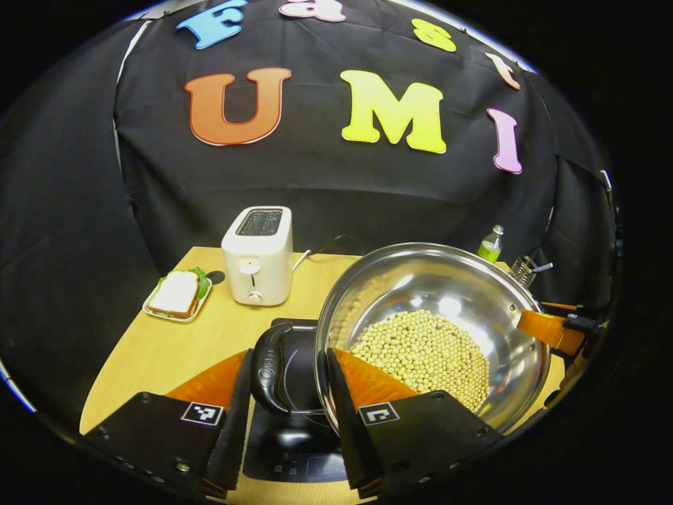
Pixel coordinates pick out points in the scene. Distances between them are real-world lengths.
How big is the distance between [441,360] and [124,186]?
866mm

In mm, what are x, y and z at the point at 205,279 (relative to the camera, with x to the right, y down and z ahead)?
(-274, 65, 413)

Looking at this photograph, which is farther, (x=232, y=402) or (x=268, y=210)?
(x=268, y=210)

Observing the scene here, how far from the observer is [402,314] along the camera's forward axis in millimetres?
235

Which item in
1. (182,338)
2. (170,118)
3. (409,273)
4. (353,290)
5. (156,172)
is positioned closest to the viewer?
(353,290)

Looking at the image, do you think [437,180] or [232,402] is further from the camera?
[437,180]

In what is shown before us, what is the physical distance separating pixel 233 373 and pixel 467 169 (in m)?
0.832

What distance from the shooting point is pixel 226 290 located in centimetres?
43.4

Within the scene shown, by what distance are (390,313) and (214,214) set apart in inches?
23.46

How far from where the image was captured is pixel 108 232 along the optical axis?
0.397 meters

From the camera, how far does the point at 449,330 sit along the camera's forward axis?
0.726ft

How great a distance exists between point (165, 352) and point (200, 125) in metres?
0.642

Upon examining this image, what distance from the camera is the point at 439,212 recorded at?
70.4 cm

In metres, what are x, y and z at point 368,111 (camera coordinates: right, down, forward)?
(0.113, -0.459, 0.528)

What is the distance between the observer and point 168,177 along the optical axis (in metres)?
0.493

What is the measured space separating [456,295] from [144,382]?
0.473 metres

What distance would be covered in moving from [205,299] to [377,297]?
0.340 meters

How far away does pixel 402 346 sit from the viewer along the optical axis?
20.3 cm

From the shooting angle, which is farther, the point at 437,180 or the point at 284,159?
the point at 437,180

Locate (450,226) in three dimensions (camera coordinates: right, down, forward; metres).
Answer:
(0.416, -0.106, 0.733)

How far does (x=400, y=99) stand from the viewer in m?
0.511

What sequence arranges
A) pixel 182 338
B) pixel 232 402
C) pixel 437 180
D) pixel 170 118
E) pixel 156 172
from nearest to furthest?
pixel 232 402 → pixel 182 338 → pixel 170 118 → pixel 156 172 → pixel 437 180

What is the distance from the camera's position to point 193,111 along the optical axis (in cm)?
41.4
